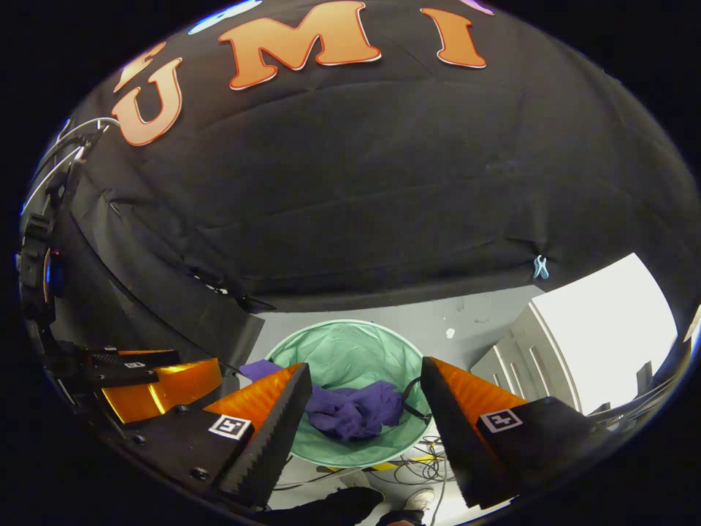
### What's the z-distance of the surface at 184,245 from the camera?
(A) 75.2 centimetres
(B) 116.4 centimetres
(A)

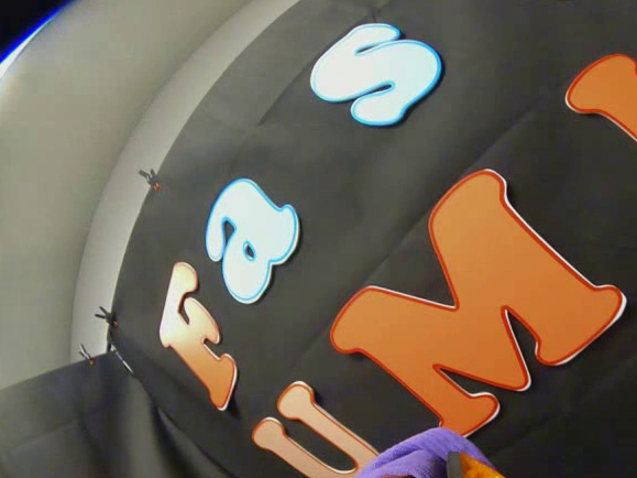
### What's the z-distance of the surface at 186,197 from the camera?
(A) 73.1 centimetres
(B) 49.9 centimetres
(C) 34.1 centimetres
(A)

